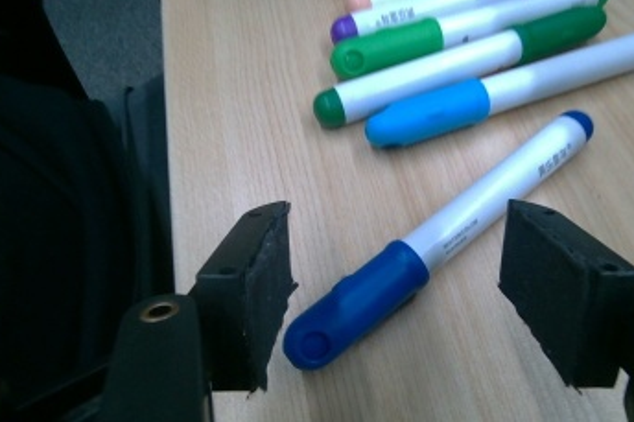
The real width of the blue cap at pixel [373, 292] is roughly 0.016 m.
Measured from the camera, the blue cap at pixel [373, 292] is 0.116 m away.
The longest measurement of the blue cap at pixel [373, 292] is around 0.046 m.
